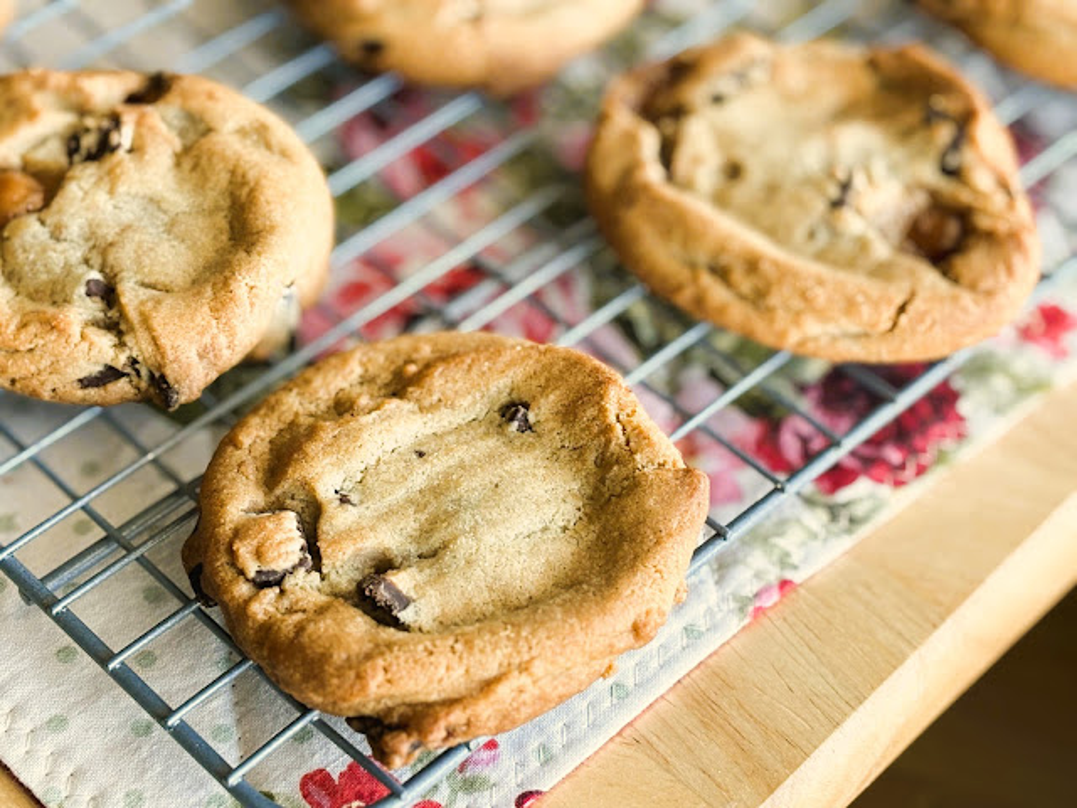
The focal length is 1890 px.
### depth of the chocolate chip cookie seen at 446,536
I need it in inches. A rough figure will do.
I'd estimate 12 inches.

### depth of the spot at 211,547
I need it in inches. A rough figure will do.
I'd estimate 12 inches.

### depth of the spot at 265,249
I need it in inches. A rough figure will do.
I'd estimate 13 inches.

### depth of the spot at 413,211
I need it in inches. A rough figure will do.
I'd estimate 15 inches.

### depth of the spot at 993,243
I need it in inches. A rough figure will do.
I'd estimate 14 inches.

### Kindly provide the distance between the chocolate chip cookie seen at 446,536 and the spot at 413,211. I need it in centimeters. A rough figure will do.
I get 9 centimeters.

